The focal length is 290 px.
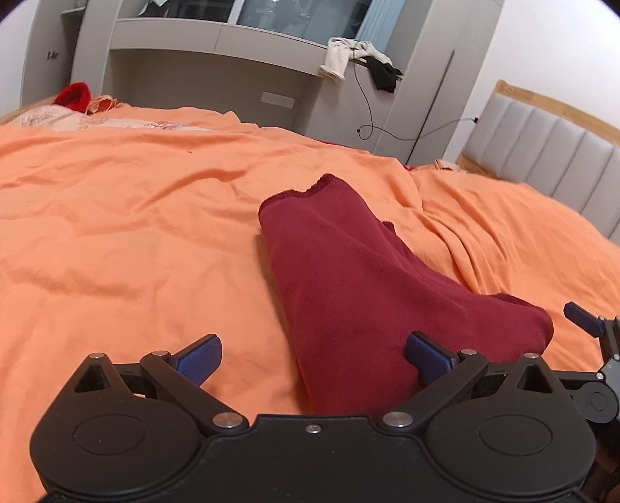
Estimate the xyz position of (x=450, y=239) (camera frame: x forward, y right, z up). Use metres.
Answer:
(0.426, 0.205, 0.047)

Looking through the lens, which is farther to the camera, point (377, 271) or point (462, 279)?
point (462, 279)

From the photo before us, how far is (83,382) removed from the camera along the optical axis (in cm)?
6.7

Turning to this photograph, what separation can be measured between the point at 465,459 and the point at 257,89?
2353mm

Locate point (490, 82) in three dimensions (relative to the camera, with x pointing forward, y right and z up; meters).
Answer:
(1.459, 1.187, 1.295)

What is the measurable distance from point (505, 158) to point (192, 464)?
5.032 ft

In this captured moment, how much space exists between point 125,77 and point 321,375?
234.7cm

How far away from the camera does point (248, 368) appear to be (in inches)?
7.41

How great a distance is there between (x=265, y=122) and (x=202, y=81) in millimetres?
618

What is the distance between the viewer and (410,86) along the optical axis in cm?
155.5

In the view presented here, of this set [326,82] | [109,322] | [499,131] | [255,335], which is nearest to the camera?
[109,322]

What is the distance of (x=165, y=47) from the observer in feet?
3.732

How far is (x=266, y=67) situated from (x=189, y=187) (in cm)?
201.3

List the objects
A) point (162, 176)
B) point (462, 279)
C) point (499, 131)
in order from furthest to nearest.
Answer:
point (499, 131)
point (462, 279)
point (162, 176)

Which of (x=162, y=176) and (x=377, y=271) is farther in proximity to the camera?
(x=162, y=176)

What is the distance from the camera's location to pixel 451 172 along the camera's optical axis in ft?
2.272

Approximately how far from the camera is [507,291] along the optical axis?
1.362 ft

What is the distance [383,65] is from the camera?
144.5cm

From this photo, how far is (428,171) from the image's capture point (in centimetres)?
69.6

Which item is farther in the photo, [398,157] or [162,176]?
[398,157]

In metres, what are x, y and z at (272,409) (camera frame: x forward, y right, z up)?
(0.174, -0.031, -0.092)

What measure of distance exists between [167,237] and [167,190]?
9.9 centimetres

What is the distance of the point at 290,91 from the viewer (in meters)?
1.930
